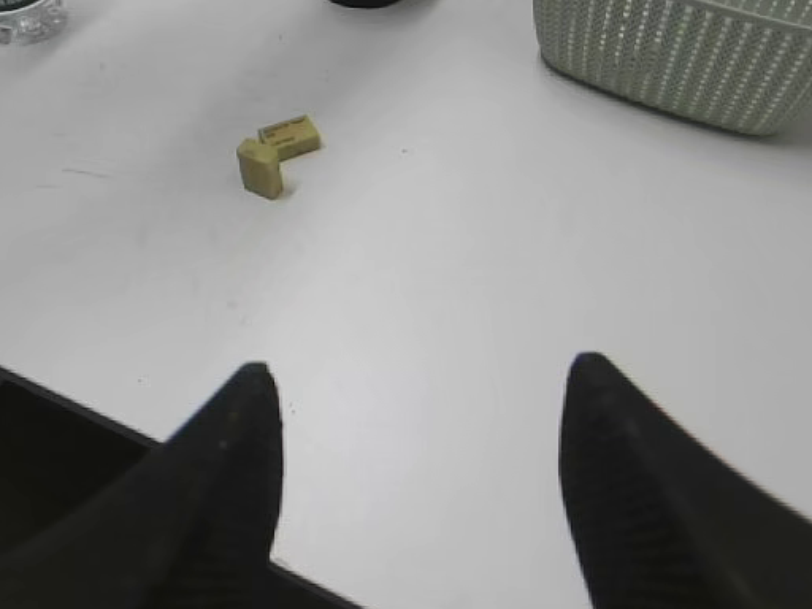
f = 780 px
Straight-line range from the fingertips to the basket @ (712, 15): 380 mm.
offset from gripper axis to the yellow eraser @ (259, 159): Left: 86 mm, down: 56 mm.
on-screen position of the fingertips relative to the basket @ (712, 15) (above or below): Below.
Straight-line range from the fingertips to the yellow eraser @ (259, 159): 332 mm.
